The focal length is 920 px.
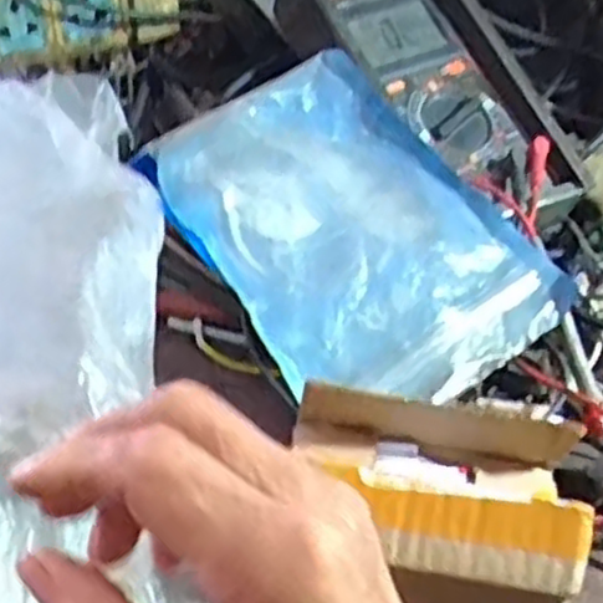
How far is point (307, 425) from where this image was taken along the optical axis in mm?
378

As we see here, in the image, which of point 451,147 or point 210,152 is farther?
point 451,147

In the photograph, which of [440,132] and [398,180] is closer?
[398,180]

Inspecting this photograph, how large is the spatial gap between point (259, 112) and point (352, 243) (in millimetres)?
90

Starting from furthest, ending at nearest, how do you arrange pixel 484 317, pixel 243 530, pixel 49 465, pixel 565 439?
1. pixel 484 317
2. pixel 565 439
3. pixel 49 465
4. pixel 243 530

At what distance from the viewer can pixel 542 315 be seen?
477 millimetres

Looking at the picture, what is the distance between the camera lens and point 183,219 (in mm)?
479

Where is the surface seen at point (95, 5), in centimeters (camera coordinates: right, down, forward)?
(-12.3, -17.6, 55.5)

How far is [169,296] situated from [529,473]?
0.748 ft

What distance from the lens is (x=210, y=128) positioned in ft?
1.639

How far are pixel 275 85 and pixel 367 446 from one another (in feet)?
0.771

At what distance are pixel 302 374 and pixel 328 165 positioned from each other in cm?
13.2

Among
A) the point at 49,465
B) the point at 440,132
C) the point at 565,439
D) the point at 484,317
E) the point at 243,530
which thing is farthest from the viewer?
the point at 440,132

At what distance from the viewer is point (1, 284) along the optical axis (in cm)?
35.4

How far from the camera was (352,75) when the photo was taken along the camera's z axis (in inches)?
21.19

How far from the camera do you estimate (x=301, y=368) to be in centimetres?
44.1

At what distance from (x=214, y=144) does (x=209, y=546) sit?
0.320 metres

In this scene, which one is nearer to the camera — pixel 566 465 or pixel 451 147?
pixel 566 465

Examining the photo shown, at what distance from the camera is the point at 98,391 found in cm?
33.7

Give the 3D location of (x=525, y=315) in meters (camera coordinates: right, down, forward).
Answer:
(0.114, 0.007, 0.476)

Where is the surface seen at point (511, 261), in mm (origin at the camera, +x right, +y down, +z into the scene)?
(111, -21, 492)

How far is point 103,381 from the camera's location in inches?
13.54

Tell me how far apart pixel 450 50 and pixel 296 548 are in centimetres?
46.6
